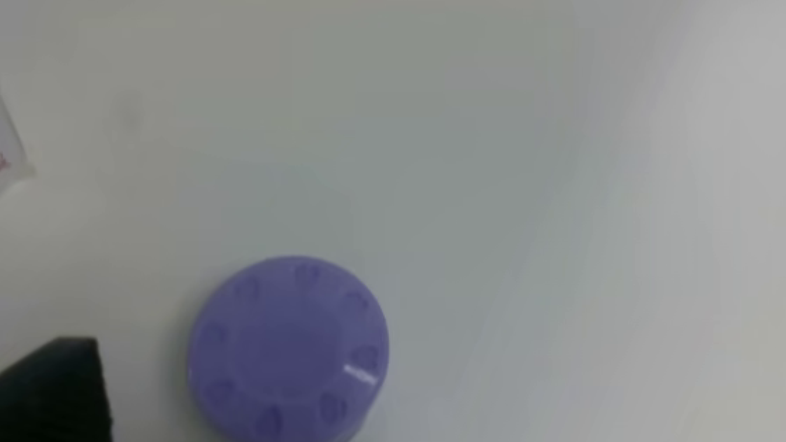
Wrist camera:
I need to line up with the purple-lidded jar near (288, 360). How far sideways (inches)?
2.3 inches to the left, roughly.
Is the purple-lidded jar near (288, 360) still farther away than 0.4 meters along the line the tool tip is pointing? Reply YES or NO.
NO
